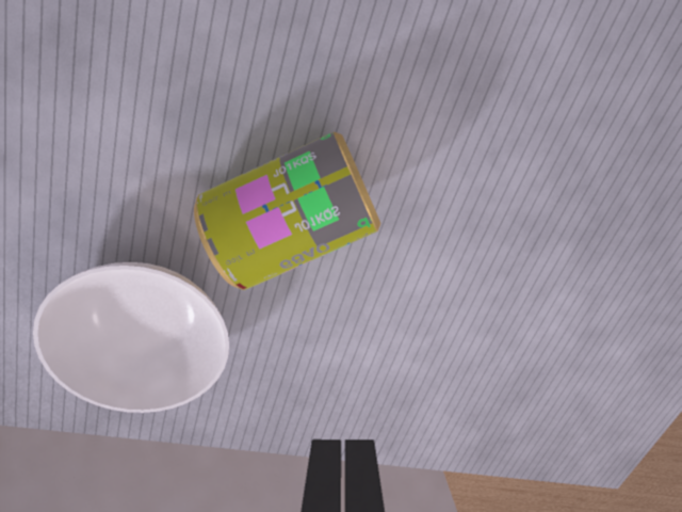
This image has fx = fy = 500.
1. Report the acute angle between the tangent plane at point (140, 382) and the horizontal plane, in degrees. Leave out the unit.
54
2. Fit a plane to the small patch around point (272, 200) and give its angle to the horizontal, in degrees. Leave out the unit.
41
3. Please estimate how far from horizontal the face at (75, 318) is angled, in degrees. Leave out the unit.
46
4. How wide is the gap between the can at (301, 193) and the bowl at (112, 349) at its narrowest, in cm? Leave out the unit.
2.7
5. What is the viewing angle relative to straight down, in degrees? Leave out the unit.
30
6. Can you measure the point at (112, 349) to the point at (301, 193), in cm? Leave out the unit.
23.0
